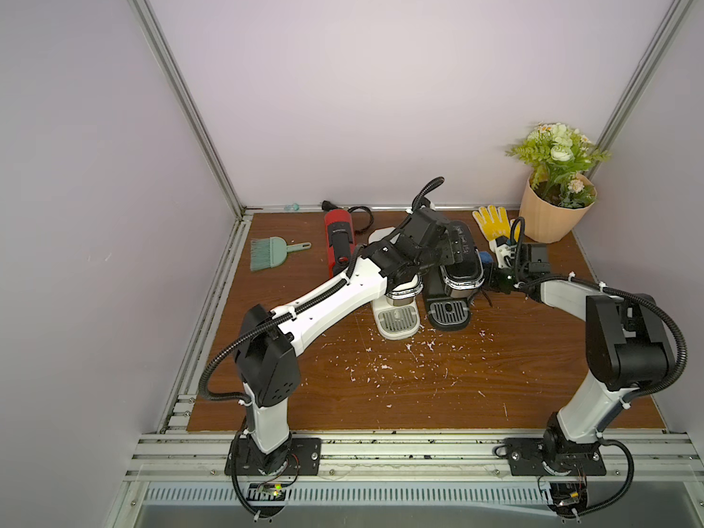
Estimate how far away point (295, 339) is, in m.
0.46
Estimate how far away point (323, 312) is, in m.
0.49
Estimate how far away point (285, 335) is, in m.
0.46
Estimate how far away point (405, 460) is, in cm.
76.1
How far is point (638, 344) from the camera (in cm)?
50.2
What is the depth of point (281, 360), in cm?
43.7
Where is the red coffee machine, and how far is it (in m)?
(340, 229), 0.913 m
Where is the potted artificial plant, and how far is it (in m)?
(560, 188), 1.054 m
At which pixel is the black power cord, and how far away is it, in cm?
(325, 205), 124.6 cm
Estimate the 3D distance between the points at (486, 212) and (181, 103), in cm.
99.4
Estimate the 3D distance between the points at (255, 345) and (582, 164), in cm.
92.9
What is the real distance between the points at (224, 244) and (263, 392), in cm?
84.9
